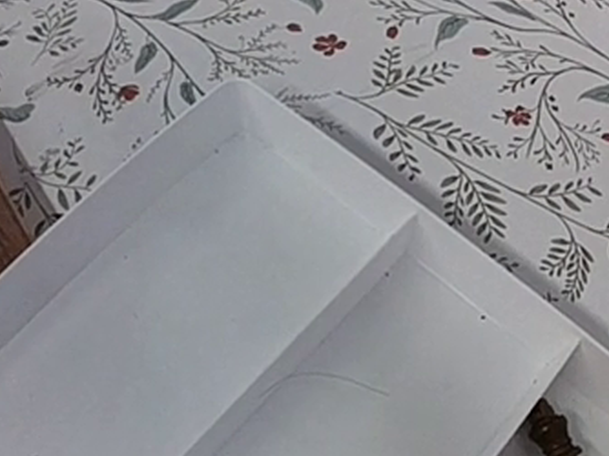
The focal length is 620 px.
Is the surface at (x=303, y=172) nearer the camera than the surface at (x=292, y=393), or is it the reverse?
surface at (x=292, y=393)
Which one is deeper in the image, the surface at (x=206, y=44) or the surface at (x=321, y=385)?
surface at (x=206, y=44)
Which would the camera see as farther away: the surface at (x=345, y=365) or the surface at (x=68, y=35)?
surface at (x=68, y=35)
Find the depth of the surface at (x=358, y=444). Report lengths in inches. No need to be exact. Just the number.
9
